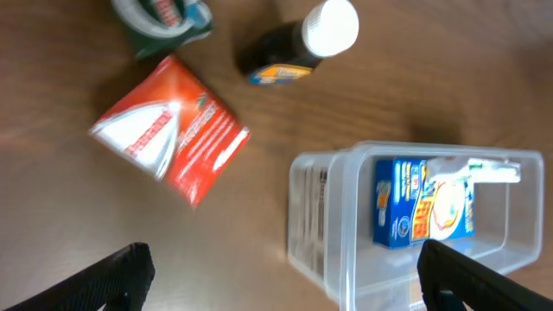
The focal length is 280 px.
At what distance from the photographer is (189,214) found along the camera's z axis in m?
0.233

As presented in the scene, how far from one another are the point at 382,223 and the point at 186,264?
20.9cm

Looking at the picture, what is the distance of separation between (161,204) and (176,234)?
1.11 inches

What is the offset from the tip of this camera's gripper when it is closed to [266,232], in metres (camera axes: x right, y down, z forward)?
(-0.011, 0.039, 0.172)

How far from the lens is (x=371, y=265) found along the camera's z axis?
1.051 feet

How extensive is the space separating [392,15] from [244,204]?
0.298 meters

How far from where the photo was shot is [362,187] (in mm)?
327

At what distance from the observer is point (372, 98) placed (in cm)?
33.5

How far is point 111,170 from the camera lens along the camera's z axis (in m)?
0.205

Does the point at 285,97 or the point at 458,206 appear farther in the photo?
the point at 458,206

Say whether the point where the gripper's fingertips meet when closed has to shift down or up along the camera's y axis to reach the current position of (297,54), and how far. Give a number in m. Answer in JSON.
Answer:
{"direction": "up", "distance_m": 0.102}

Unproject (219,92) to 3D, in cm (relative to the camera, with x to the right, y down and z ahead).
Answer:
(-5.2, -5.5, 24.4)

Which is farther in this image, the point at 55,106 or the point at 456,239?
the point at 456,239

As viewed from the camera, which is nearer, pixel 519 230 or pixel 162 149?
pixel 162 149

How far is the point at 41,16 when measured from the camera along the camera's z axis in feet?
0.607

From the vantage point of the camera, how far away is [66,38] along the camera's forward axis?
0.628 ft

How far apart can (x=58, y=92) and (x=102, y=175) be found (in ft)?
0.207

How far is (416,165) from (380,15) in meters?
0.186

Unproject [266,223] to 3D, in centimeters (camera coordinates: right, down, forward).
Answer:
(-1.2, 6.4, 26.8)

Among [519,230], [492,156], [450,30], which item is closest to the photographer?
[492,156]

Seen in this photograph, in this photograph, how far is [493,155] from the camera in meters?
0.302

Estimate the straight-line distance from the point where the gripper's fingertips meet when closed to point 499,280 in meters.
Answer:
0.061

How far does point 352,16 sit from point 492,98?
43.9cm

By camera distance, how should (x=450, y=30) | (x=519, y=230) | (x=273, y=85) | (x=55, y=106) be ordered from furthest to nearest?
(x=450, y=30) → (x=519, y=230) → (x=273, y=85) → (x=55, y=106)

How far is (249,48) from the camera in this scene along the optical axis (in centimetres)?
25.7

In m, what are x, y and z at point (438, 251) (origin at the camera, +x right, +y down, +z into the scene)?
(0.048, 0.029, 0.084)

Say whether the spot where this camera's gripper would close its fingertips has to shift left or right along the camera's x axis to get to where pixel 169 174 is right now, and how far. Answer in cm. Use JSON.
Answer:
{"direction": "left", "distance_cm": 7.4}
